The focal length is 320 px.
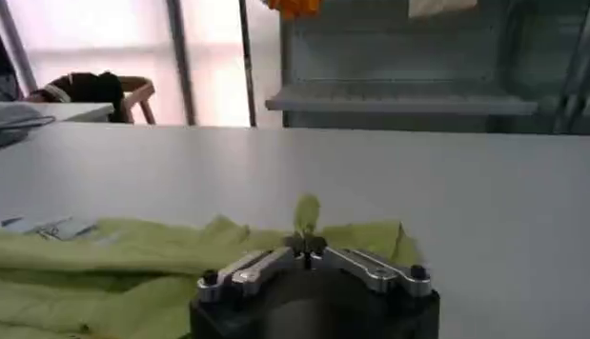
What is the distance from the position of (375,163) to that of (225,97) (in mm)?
1576

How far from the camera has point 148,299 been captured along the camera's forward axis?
229 mm

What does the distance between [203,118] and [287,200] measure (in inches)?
68.56

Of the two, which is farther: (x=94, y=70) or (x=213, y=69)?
(x=94, y=70)

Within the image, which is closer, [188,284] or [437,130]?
[188,284]

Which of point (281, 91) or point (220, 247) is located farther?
point (281, 91)

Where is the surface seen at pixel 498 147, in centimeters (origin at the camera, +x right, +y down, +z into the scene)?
(32.4, -3.6, 49.9)

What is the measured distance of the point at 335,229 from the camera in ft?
0.99

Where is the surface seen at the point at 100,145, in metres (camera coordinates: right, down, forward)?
(-0.366, -0.046, 0.592)

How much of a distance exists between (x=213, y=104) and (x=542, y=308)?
6.238 feet

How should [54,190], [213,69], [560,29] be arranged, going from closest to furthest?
1. [54,190]
2. [560,29]
3. [213,69]

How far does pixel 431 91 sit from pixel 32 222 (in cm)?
121.6

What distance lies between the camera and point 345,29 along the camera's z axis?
53.73 inches

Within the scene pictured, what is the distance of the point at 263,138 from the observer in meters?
0.59

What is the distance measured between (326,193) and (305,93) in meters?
0.94

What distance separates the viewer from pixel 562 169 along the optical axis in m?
0.41

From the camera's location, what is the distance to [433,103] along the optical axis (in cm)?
106.3

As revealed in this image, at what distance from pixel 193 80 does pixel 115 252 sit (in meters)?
1.79

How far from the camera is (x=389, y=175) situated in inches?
16.48

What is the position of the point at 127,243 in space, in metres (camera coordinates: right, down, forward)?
(-0.158, 0.070, 0.295)

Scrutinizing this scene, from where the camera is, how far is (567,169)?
415 millimetres

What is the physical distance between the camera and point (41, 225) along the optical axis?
0.34m

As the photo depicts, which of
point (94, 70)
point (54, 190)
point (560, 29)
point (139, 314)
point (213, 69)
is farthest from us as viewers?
point (94, 70)
